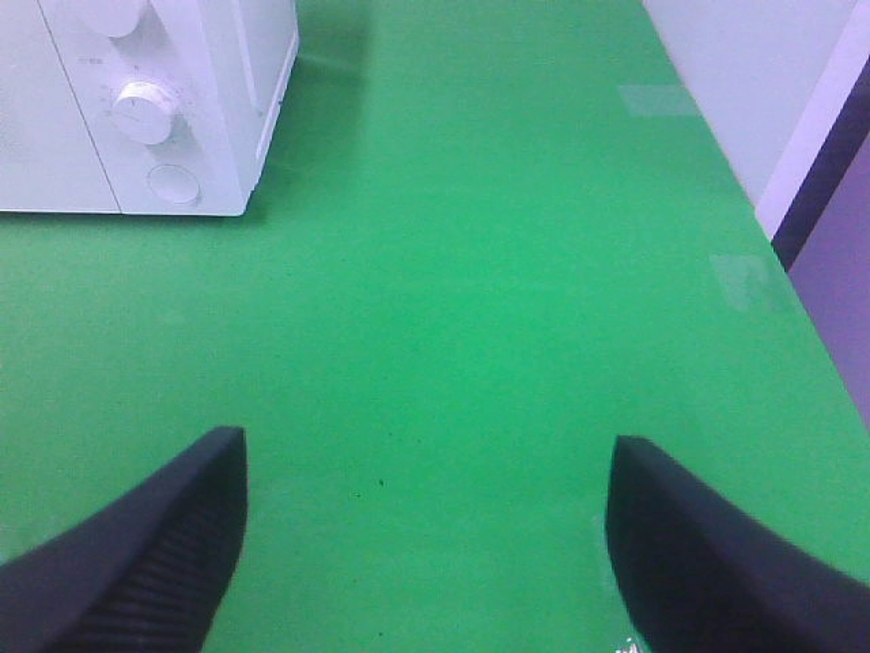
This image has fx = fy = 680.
Input: If the gripper pushed the small round button at (116, 19) sideways away from itself, which way would the small round button at (116, 19) slide, right or left, from the camera's view?
[A] left
[B] right
Output: A
Input: When the gripper slides sideways to push the small round button at (116, 19), which side of the gripper trails, left or right, from the camera's view?
[A] left
[B] right
Output: B
